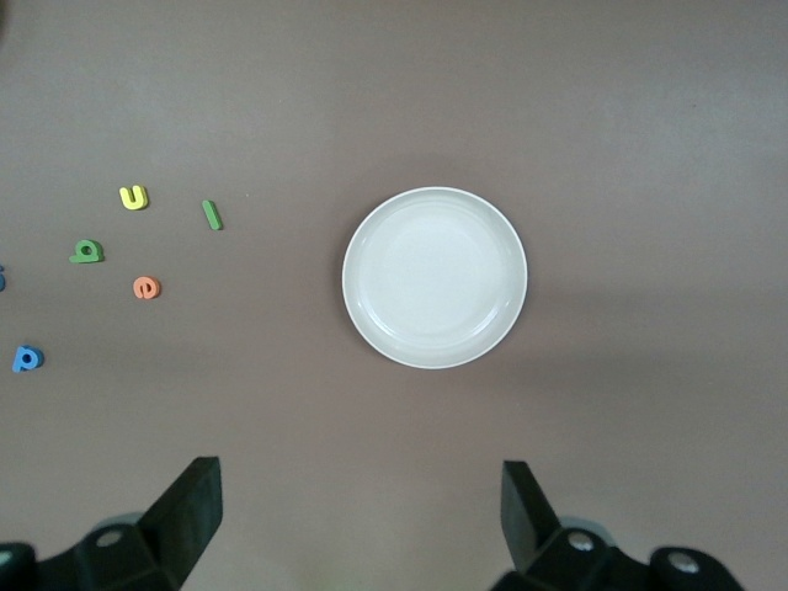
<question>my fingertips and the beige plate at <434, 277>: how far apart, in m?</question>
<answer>~0.380m</answer>
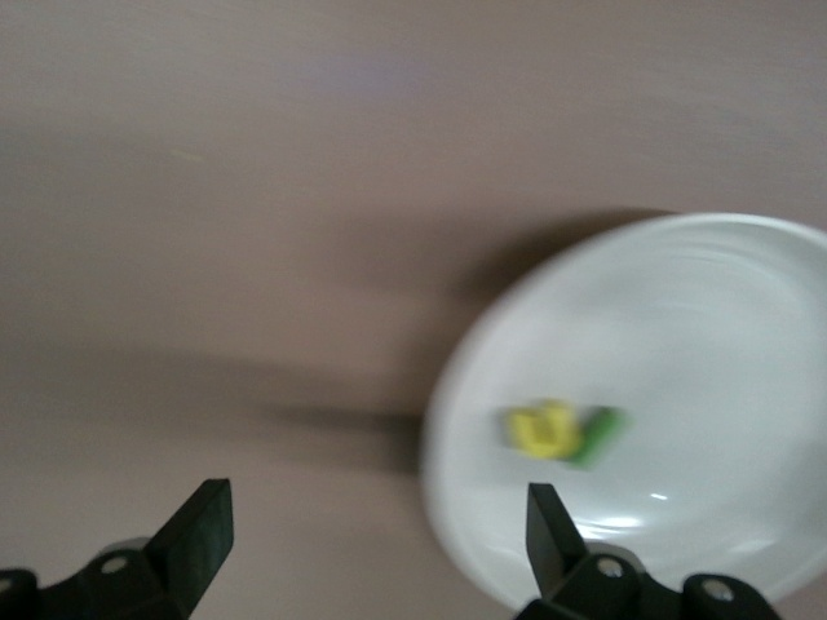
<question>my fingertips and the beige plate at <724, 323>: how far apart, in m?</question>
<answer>~0.156m</answer>
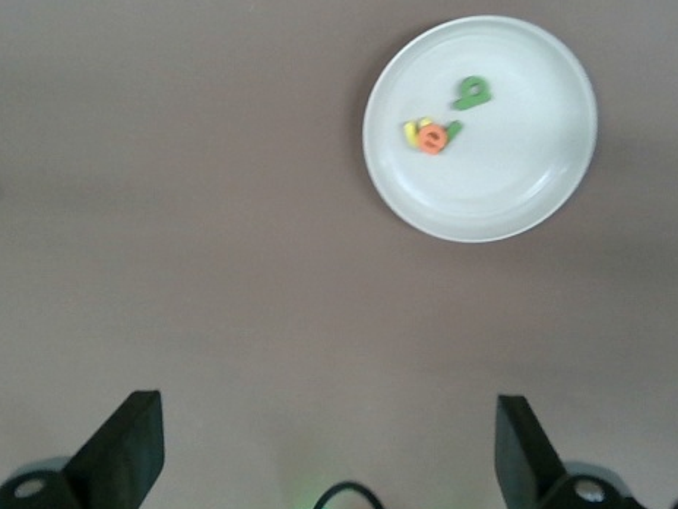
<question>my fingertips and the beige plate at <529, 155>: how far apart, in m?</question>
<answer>~0.393m</answer>
